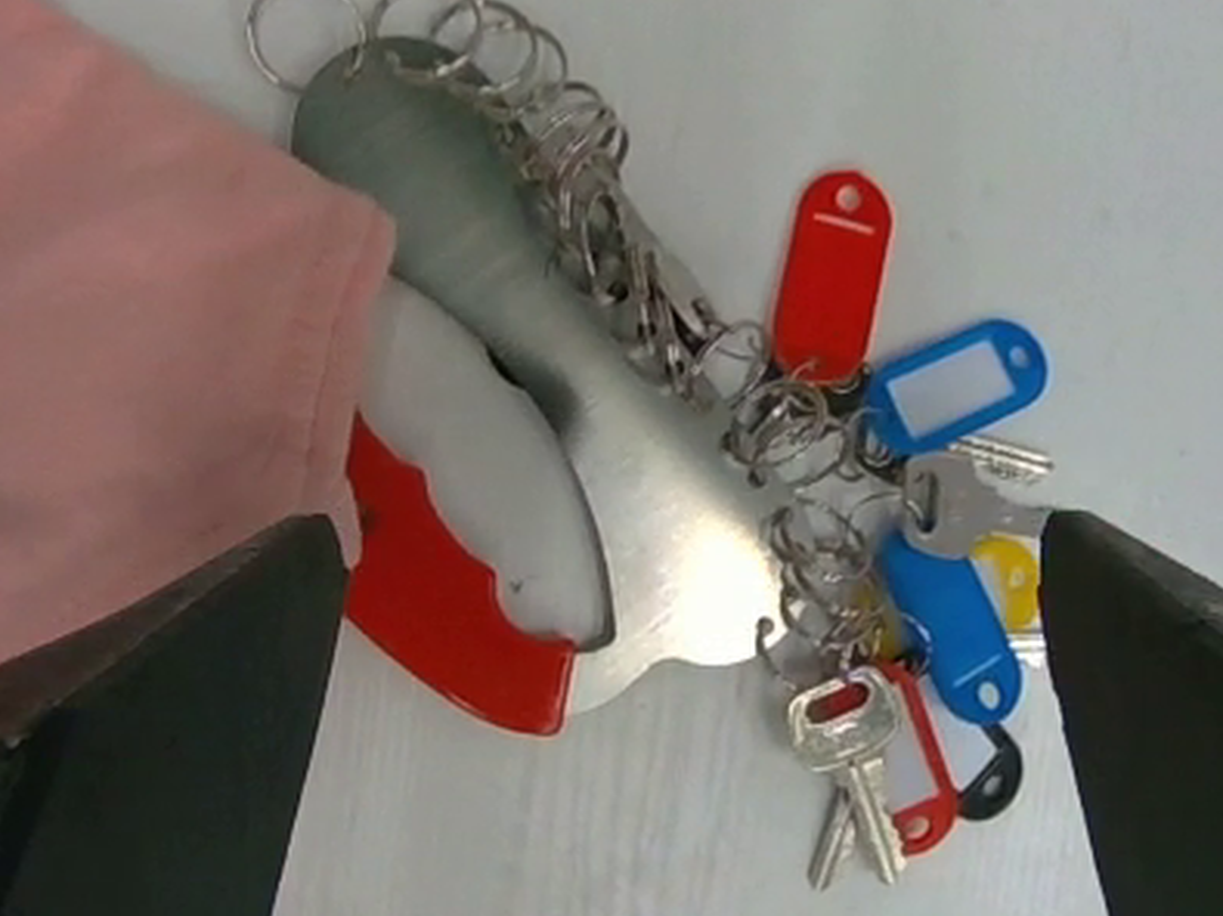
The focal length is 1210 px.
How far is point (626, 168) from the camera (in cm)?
25.8
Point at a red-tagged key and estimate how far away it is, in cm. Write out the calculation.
Position in the image: (831, 276)
Opposite edges: (811, 377), (855, 171)
Apparent size = √((855 − 811)² + (377 − 171)²) = 211 px
Real size ≈ 4.8 cm
Distance from the camera = focal length × real size / apparent size = 1210 × 4.8 / 211 = 27.5 cm
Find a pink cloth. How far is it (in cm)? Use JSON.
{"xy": [35, 323], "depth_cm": 19.3}
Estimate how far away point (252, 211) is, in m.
0.21
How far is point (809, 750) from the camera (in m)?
0.26
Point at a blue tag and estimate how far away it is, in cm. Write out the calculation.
Position in the image: (983, 372)
Opposite edges: (936, 343), (978, 433)
Apparent size = √((978 − 936)² + (433 − 343)²) = 99 px
Real size ≈ 2.3 cm
Distance from the camera = focal length × real size / apparent size = 1210 × 2.3 / 99 = 28.1 cm
